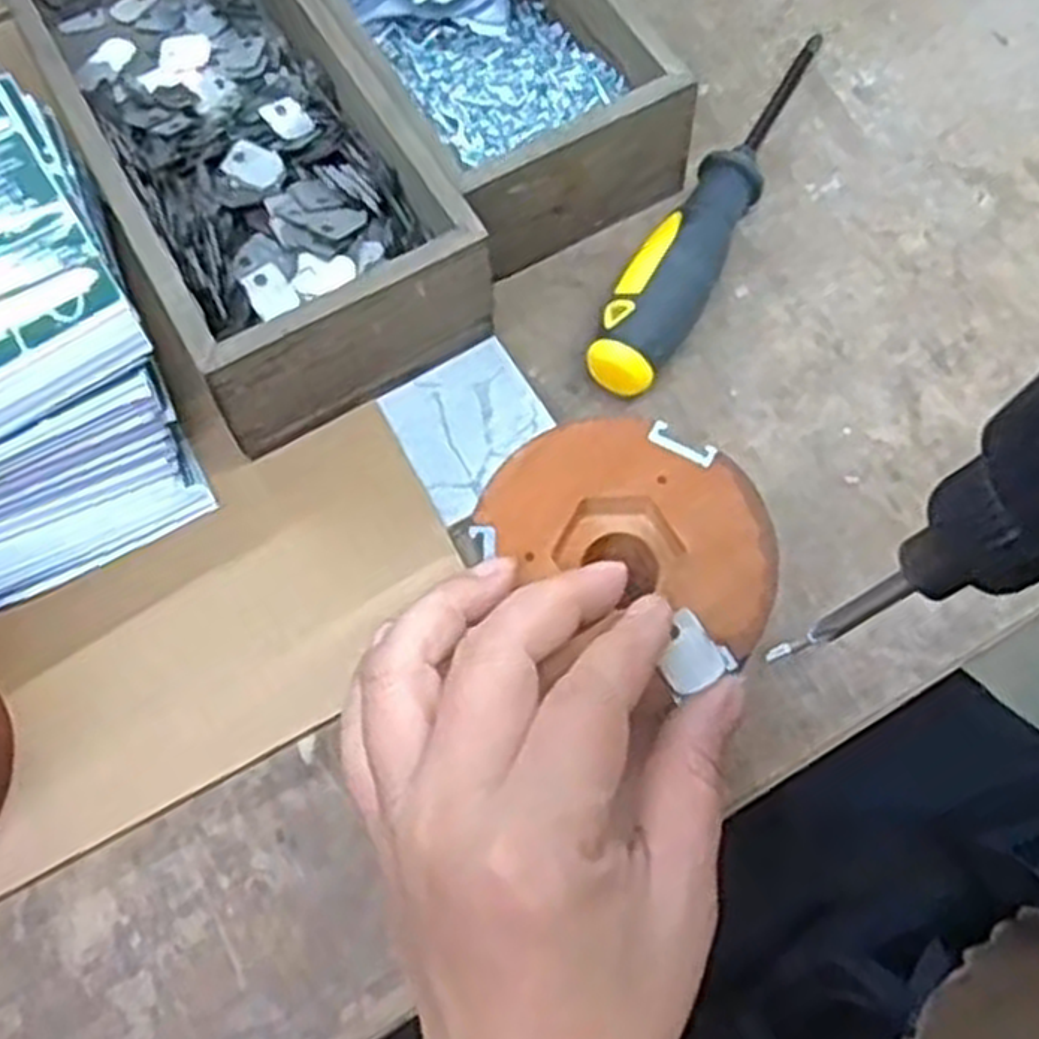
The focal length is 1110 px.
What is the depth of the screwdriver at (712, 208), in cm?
43.2
